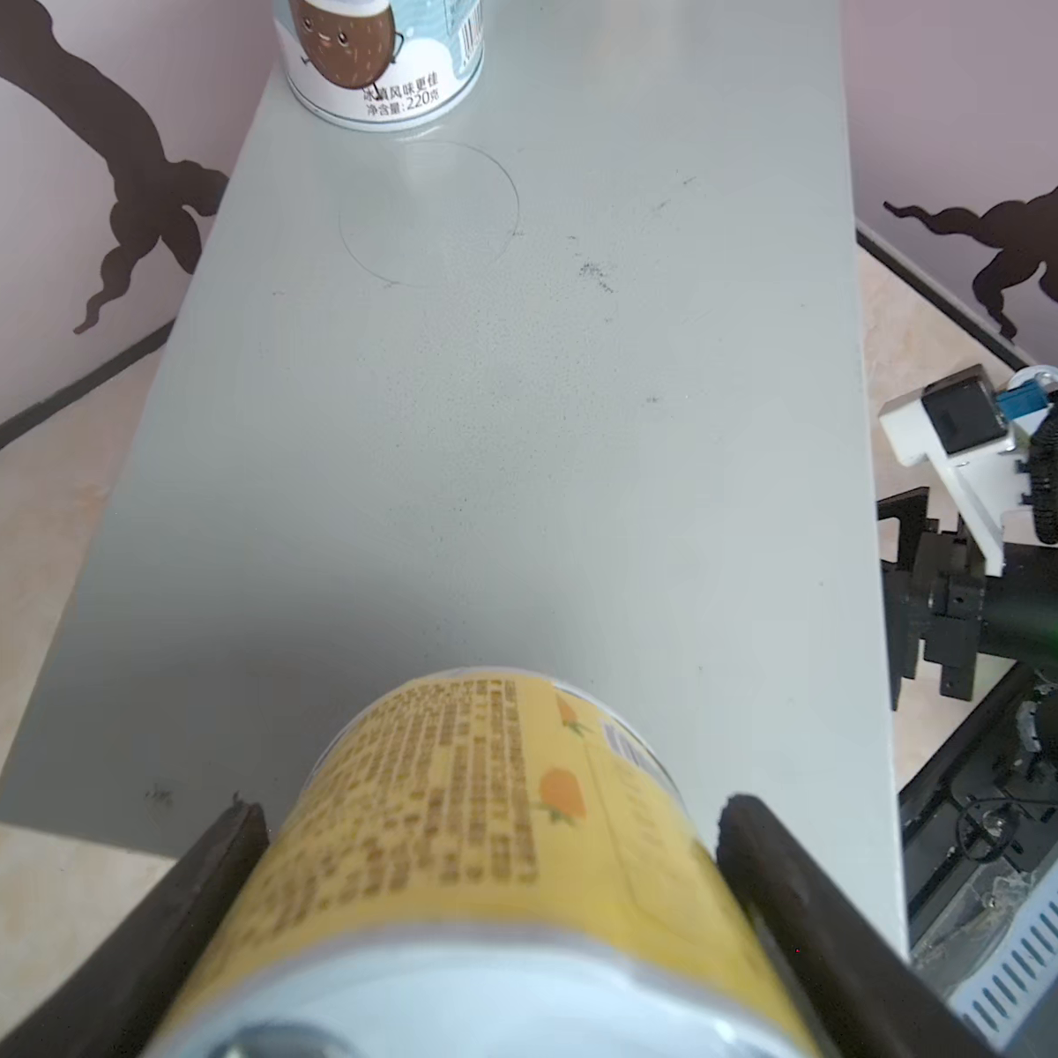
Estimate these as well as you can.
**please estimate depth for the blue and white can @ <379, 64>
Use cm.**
19.2

